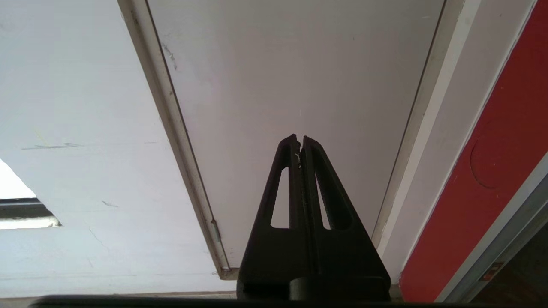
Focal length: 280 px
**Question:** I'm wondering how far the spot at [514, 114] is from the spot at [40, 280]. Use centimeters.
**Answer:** Around 153.5 cm.

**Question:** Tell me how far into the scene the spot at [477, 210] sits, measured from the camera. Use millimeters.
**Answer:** The camera is 586 mm from the spot at [477, 210].

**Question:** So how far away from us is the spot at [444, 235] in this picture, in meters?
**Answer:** About 0.715 m.

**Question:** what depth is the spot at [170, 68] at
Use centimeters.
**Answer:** About 54.4 cm.

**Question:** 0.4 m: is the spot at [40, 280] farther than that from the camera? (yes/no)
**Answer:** Yes.

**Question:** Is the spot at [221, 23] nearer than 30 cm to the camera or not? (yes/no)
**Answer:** No.

